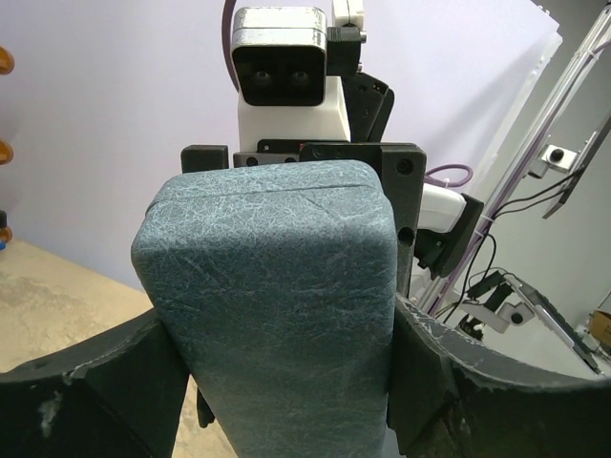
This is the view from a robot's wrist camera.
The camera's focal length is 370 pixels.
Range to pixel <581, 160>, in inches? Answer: about 24.3 in
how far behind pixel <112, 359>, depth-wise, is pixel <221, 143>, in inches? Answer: about 24.9 in
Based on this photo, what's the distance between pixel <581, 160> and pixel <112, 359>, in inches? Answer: about 29.4 in
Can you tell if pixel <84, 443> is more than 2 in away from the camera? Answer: yes
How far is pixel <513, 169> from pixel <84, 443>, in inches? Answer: about 32.6 in
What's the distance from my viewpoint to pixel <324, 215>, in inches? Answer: about 3.5 in
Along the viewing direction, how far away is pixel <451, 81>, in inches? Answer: about 31.0 in
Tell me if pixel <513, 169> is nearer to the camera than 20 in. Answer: no
